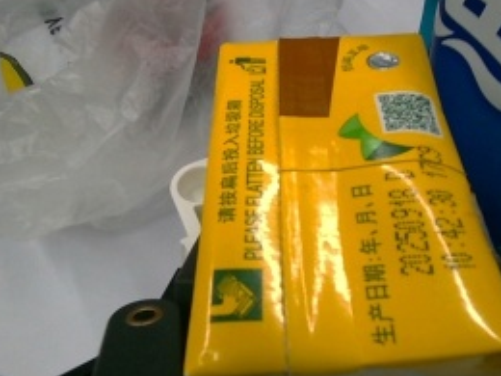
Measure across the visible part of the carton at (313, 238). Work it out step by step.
Actual span ≈ 4.9 cm
Edge pixels: (201, 238), (486, 238)
Apparent span = 486 − 201 = 285 px
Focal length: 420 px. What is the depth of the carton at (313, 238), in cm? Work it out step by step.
Depth = focal length × actual span ÷ apparent span = 420 × 4.9 ÷ 285 = 7.2 cm
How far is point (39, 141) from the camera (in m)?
0.16
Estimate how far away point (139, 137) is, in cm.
16.6
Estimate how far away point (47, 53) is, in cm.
31.4
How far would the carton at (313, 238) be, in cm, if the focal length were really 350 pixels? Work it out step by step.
Depth = focal length × actual span ÷ apparent span = 350 × 4.9 ÷ 285 = 6.0 cm
